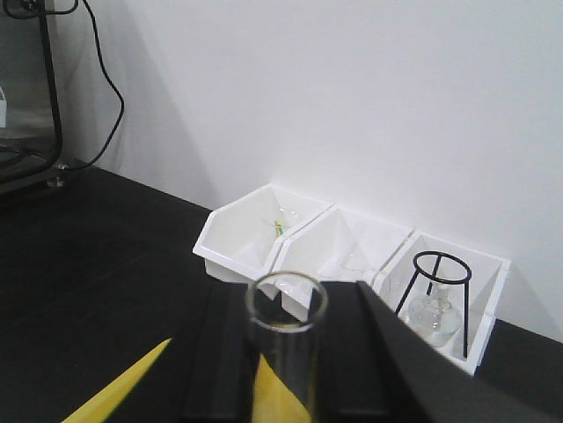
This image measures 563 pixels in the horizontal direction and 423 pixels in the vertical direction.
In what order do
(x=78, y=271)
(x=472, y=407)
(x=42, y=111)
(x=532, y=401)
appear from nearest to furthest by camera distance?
(x=472, y=407), (x=532, y=401), (x=78, y=271), (x=42, y=111)

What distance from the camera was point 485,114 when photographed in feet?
2.150

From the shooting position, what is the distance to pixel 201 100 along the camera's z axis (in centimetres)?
95.1

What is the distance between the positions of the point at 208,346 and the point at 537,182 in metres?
0.680

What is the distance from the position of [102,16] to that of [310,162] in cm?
62.6

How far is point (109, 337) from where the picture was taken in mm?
641

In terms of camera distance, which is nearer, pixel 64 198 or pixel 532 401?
pixel 532 401

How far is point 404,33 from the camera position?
0.680m

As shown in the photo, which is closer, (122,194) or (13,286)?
(13,286)

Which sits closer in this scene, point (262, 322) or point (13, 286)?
point (262, 322)

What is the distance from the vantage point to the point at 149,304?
2.338 feet

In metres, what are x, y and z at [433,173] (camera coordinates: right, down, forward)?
(0.252, -0.043, 0.726)

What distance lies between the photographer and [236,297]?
114 millimetres

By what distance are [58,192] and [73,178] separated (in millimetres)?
82

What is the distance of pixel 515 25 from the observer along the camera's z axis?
59.9 centimetres

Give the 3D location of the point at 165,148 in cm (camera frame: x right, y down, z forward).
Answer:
(-28.1, -12.3, 105.9)

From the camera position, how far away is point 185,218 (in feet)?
3.264

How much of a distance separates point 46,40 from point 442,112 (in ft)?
2.745

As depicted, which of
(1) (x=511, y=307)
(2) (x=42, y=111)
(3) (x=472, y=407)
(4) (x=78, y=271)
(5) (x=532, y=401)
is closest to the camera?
(3) (x=472, y=407)

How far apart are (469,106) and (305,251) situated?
34.8 cm

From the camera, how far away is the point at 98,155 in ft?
3.850

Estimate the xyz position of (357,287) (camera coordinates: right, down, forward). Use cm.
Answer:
(2.0, 2.3, 11.5)

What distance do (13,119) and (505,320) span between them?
1.065 meters
